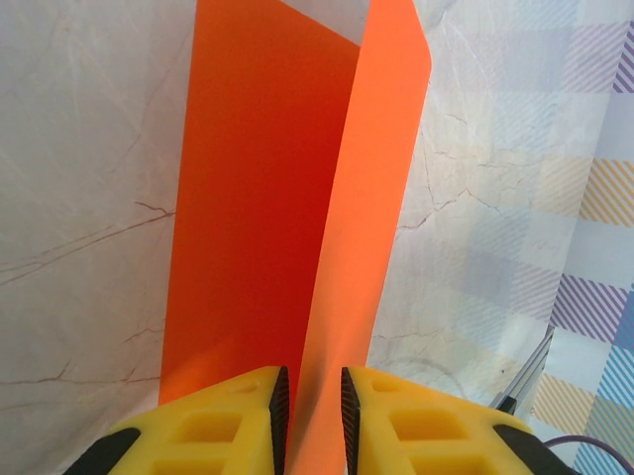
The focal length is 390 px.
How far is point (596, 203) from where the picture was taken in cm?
55.1

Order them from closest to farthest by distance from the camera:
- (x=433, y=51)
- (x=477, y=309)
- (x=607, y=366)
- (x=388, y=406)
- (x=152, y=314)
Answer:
(x=388, y=406) → (x=152, y=314) → (x=433, y=51) → (x=477, y=309) → (x=607, y=366)

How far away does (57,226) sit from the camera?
7.1cm

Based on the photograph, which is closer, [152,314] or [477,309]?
[152,314]

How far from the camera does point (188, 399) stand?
0.07 metres

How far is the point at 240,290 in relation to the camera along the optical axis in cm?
9.7

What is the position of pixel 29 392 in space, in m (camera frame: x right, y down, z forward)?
(-0.055, 0.030, 0.074)

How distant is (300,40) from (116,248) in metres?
0.06

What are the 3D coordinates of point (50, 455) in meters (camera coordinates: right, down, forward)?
(-0.055, 0.045, 0.081)

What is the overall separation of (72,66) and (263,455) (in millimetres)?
73

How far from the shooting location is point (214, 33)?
82 mm

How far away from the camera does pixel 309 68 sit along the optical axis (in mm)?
88

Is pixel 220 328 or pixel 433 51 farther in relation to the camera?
pixel 433 51

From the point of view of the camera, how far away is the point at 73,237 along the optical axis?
0.07 meters

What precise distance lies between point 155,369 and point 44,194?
4.8cm

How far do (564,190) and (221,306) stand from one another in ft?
1.41

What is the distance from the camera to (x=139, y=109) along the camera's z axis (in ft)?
0.25
